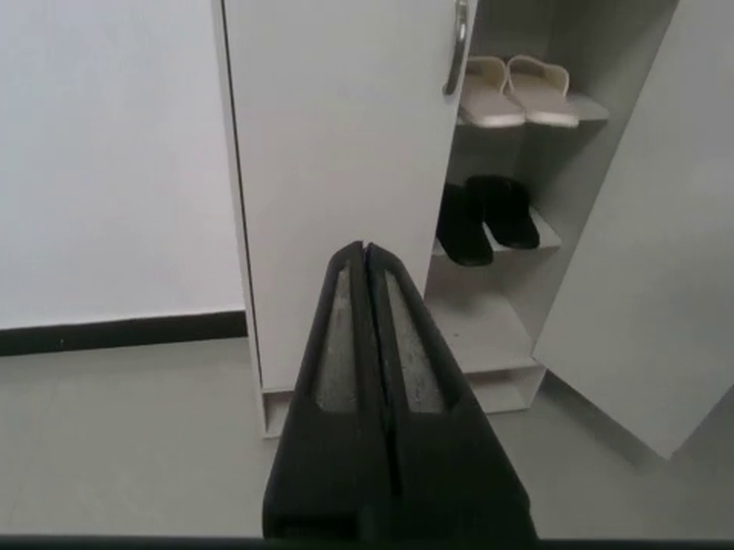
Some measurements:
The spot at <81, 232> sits 38.5 inches from the camera.
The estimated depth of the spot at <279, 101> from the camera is 23.0 inches.
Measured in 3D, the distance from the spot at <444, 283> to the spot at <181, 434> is 26.6 inches.
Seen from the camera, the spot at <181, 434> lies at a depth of 40.2 inches.
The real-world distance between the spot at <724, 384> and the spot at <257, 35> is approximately 30.7 inches.
